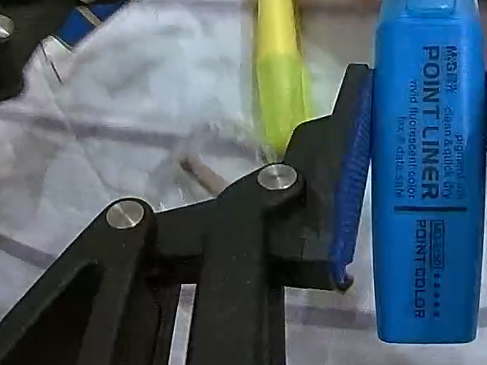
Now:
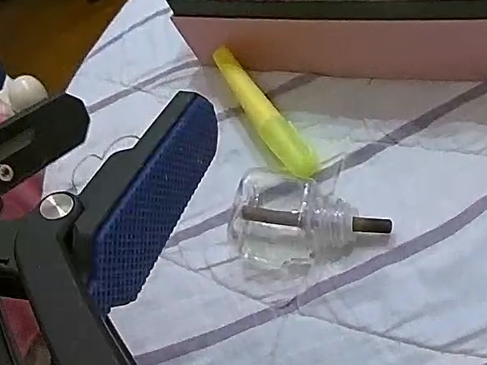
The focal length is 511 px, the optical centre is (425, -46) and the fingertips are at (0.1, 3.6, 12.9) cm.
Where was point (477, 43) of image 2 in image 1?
out of view
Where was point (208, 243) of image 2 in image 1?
[132, 163]
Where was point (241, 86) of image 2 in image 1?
out of view
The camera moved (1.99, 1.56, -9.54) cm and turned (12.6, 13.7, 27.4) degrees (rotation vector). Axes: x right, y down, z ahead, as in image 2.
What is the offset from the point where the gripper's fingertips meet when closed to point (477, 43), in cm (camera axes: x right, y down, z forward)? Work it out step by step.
Same point in image 1: out of view, so can't triangulate
Depth by eye ≈ 24.5 cm
Right of the camera = (x − centre x) × depth ÷ focal length = (477 − 425) × 24.5 ÷ 511 = 2.5 cm
Down from the camera = (y − centre y) × depth ÷ focal length = (43 − (-46)) × 24.5 ÷ 511 = 4.3 cm
Offset = (right, down, depth) − fingertips = (2.5, 4.3, 24.5) − (0.1, 3.6, 12.9) = (2.4, 0.7, 11.6) cm
If I closed now, would that point be between the fingertips? no
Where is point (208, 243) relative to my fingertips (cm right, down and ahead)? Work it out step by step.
Same point in image 1: (132, 163)
Lens distortion: large, but it mostly cancels out here
Without the rotation = (132, 163) rotated by (-12.6, -13.7, -27.4) degrees = (93, 559)
Parallax in y = 559 − 243 = 316 px
Pixels from centre = 559 − (-46) = 605 px
Depth = (focal length × move down − pixels from centre × move ahead) ÷ parallax = (511 × 1.56 − 605 × (-9.54)) ÷ 316 = (797.16 − (-5771.7)) ÷ 316 = 6568.86 ÷ 316 = 20.8 cm
Right of the camera ≈ -10.8 cm
Down from the camera ≈ 14.4 cm
Offset = (right, down, depth) − fingertips = (-10.8, 14.4, 20.8) − (0.1, 3.6, 12.9) = (-10.9, 10.8, 7.9) cm
If I closed now, would that point be between the fingertips? no
